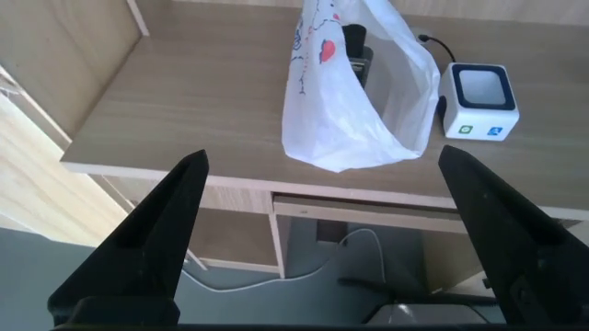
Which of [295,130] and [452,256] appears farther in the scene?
[452,256]

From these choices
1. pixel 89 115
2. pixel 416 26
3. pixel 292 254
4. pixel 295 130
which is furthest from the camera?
pixel 292 254

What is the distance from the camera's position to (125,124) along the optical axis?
0.492 meters

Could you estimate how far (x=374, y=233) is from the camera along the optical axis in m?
1.103

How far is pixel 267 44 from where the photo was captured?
612 millimetres

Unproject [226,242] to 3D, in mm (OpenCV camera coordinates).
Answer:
(-200, 223, 980)

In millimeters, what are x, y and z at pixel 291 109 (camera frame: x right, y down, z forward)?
(2, -86, 424)

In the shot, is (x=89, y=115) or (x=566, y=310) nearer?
(x=566, y=310)

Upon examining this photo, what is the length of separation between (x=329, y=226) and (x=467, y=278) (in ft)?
1.546

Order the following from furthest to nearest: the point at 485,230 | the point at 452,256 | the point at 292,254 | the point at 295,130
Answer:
the point at 292,254 → the point at 452,256 → the point at 295,130 → the point at 485,230

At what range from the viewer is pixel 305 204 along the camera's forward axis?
51.6 cm

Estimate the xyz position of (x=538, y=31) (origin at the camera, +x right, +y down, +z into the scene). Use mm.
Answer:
(530, -299, 641)

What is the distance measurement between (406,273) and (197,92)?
88.0 centimetres

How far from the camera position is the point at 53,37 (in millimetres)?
450

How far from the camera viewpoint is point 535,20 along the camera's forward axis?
0.651 m

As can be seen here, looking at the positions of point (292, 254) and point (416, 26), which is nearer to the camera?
point (416, 26)

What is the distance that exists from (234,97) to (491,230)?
18.87 inches

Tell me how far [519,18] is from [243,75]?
1.995ft

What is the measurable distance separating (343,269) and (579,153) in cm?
72.3

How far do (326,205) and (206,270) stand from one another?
68.5cm

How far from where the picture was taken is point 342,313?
0.958 m

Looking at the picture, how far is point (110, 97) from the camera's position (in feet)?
1.727

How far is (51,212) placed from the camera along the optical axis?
2.591ft
